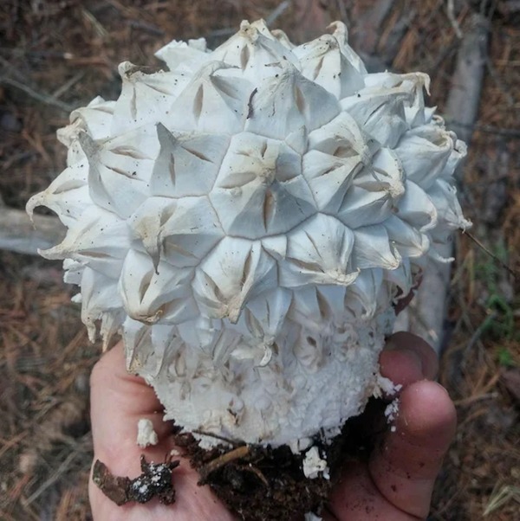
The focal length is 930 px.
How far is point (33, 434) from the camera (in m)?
0.385
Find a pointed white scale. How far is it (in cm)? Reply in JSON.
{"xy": [261, 188], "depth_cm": 22.1}
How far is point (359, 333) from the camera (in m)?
0.273
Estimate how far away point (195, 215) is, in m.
0.224
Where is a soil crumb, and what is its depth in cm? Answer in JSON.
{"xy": [139, 485], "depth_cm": 28.7}
